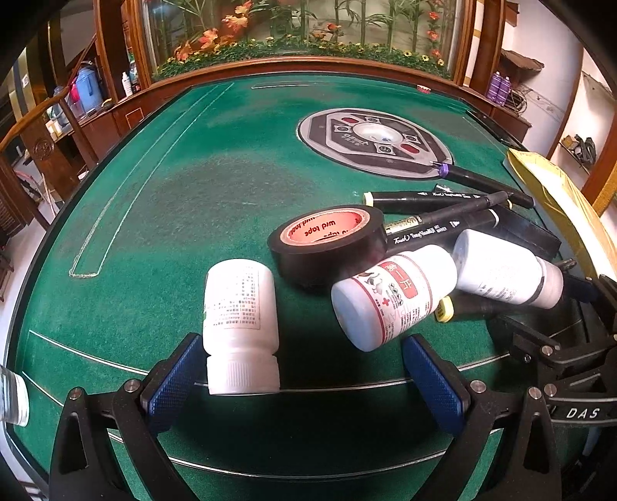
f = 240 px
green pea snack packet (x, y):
not in frame
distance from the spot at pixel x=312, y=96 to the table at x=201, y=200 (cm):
30.4
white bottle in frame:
yes
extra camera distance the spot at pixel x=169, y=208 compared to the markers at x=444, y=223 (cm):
4.5
